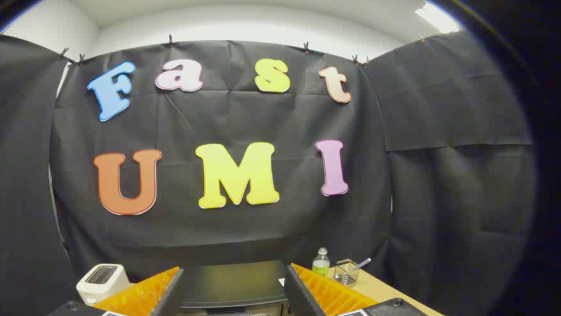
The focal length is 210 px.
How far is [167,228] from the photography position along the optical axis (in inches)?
26.74

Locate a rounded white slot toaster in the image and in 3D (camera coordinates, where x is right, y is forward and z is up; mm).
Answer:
[103,282], at (-483, 313, -384)

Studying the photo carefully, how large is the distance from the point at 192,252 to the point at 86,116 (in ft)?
2.954

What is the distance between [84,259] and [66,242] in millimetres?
134

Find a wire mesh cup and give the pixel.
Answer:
(345,272)

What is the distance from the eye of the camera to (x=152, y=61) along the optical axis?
0.840m

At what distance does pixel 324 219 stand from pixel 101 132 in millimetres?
1134

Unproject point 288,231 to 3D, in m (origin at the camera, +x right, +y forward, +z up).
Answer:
(0.042, 0.830, -0.352)

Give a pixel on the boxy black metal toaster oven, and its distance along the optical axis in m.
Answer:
(230,303), 0.317 m

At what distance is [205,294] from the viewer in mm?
345

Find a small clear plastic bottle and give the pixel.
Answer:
[321,263]

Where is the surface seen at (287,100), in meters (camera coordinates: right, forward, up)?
(0.047, 1.039, 0.338)

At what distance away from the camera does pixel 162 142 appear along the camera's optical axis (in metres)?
0.776

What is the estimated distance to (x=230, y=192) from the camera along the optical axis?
0.812 m

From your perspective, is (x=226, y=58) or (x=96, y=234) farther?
(x=226, y=58)

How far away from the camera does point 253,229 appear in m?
0.791

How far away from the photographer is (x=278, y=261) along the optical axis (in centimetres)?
56.4

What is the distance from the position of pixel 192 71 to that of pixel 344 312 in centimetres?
111.0

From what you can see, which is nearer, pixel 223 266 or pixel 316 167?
pixel 223 266

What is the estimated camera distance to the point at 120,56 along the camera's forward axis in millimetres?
774

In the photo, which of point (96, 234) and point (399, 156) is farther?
point (399, 156)
